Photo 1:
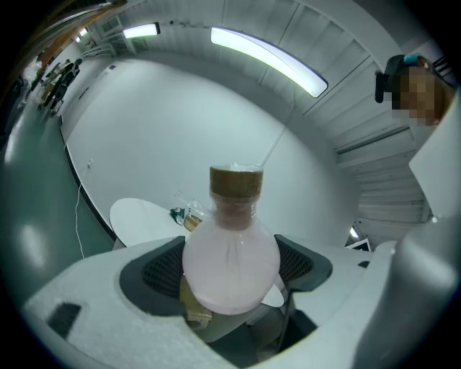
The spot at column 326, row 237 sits 1.084 metres from the camera.
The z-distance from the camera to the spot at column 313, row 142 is 1.185 metres.
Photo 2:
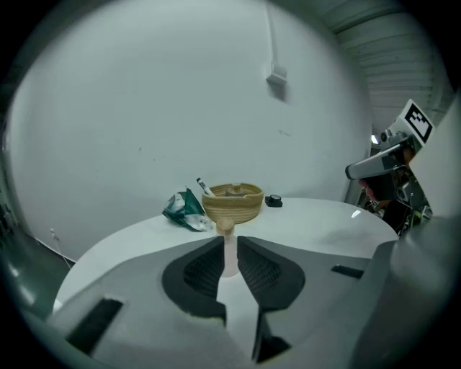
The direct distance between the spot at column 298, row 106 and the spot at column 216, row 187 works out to 0.559 metres.
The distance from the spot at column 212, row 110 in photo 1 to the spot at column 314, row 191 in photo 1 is 1.491 metres.
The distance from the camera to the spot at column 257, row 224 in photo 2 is 0.334 metres.
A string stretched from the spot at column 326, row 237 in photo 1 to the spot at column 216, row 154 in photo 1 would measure 1.724 metres.
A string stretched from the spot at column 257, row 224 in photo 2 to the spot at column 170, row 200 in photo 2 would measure 0.284 metres.
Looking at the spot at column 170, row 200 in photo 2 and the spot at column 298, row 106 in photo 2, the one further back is the spot at column 298, row 106 in photo 2.
